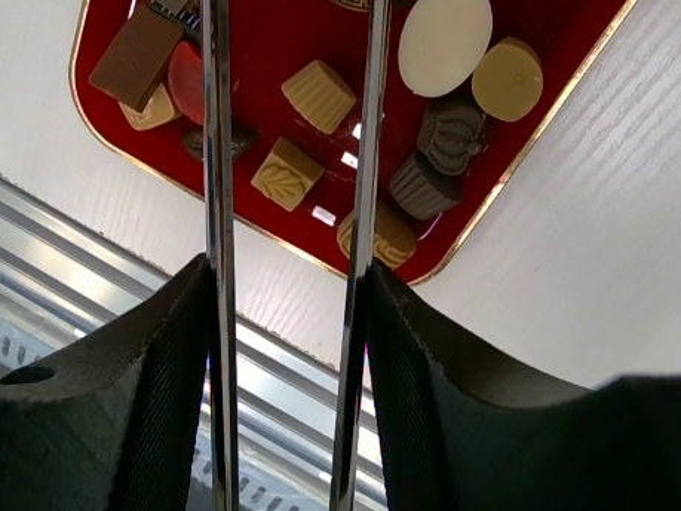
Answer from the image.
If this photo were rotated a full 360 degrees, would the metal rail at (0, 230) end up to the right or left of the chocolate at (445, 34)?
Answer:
left
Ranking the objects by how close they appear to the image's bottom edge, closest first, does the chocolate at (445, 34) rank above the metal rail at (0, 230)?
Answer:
no
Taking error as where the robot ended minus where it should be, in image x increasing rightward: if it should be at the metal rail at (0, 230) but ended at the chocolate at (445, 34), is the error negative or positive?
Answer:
positive
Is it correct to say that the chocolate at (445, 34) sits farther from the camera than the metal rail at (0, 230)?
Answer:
no
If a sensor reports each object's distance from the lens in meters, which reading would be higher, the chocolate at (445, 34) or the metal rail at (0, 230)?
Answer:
the metal rail
